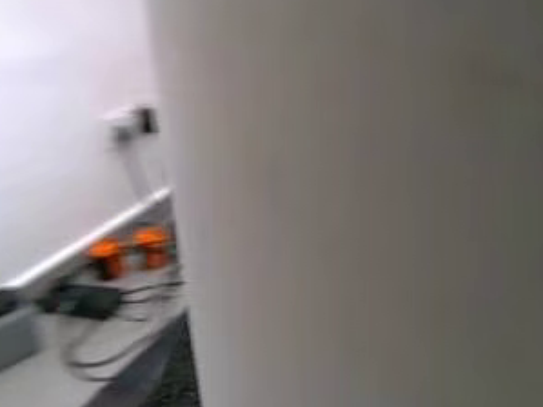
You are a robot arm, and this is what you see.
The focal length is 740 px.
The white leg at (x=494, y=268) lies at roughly 0.047 m from the camera.
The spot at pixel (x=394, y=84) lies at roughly 0.046 m from the camera.
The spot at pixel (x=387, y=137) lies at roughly 0.047 m from the camera.
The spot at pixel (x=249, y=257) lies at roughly 0.056 m from the camera.
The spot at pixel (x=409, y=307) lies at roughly 0.050 m from the camera.
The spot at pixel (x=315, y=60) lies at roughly 0.048 m from the camera.
